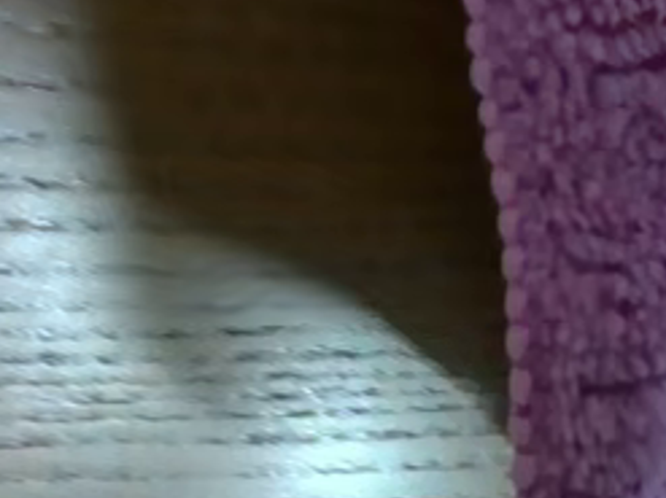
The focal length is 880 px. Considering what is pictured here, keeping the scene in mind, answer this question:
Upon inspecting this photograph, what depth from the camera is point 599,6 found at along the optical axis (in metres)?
0.09

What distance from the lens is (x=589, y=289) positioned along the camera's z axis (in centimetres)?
8.9

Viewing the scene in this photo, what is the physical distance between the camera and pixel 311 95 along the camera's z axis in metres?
0.09

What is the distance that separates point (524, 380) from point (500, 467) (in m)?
0.03

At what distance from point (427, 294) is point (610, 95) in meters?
0.03

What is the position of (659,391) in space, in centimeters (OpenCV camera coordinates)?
(3.5, 1.6, 9.1)

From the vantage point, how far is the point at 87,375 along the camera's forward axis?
106 mm

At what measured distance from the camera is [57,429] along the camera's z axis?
10.9 centimetres

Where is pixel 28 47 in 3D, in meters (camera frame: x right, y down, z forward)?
(-0.027, -0.019, 0.090)

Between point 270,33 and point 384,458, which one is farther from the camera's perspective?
point 384,458

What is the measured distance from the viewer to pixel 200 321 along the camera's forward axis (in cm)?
10.3

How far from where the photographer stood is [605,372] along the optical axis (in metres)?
0.09

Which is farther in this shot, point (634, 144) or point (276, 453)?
point (276, 453)

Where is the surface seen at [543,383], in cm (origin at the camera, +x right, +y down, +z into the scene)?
(2.2, 1.4, 8.8)

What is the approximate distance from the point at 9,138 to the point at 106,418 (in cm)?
3.4

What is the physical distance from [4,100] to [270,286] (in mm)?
31

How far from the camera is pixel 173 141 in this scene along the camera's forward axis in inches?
3.72

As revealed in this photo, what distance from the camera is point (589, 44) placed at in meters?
0.09
